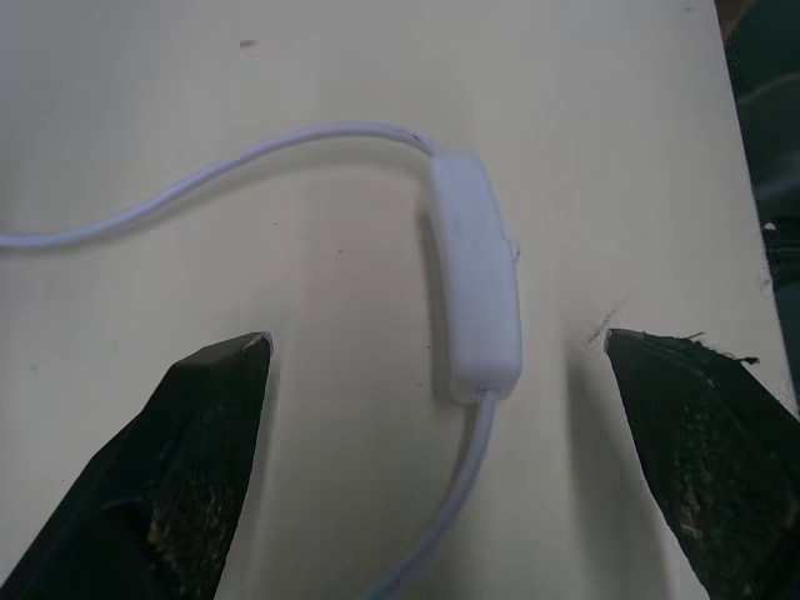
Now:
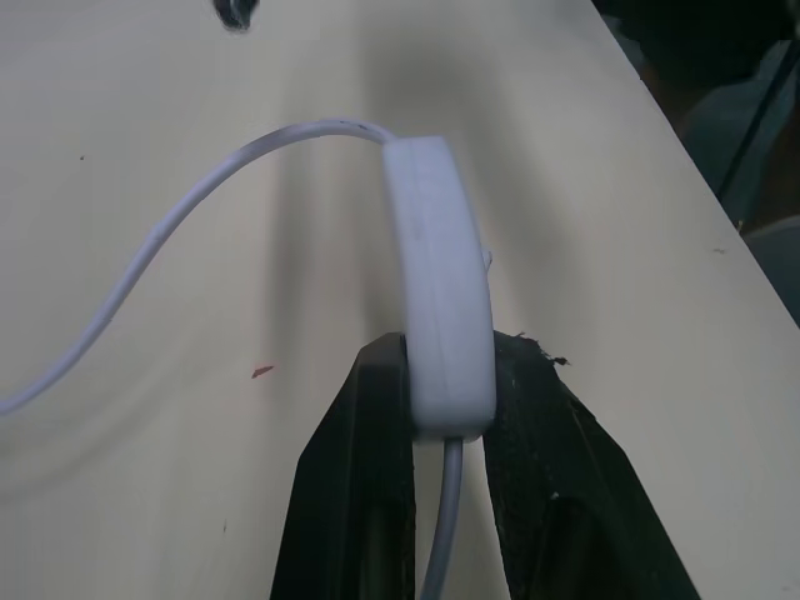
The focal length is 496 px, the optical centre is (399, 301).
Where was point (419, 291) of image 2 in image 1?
moved
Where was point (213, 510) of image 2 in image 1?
[173, 126]
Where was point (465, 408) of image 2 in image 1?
moved
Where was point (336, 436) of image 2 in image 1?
on the gripper
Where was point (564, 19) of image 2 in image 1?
out of view
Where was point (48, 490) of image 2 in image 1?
[39, 99]
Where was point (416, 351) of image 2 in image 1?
moved
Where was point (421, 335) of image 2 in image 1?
moved
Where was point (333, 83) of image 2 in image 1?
out of view
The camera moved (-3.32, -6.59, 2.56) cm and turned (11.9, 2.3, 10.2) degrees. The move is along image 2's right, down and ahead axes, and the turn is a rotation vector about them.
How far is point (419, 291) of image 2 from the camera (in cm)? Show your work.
Match in image 1: it moved, so can't triangulate
Depth ≈ 7.5 cm
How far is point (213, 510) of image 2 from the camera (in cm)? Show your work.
Match in image 1: (173, 126)
Lens distortion: small
Without the rotation = (173, 126) rotated by (-11.9, -2.3, -10.2) degrees = (141, 275)
Shift in y = 275 − 510 = -235 px
Pixels from centre = 275 − 301 = -26 px
Depth = (focal length × move down − pixels from centre × move ahead) ÷ shift = (496 × (-6.59) − (-26) × 2.56) ÷ (-235) = (-3268.64 − (-66.56)) ÷ (-235) = -3202.08 ÷ (-235) = 13.6 cm
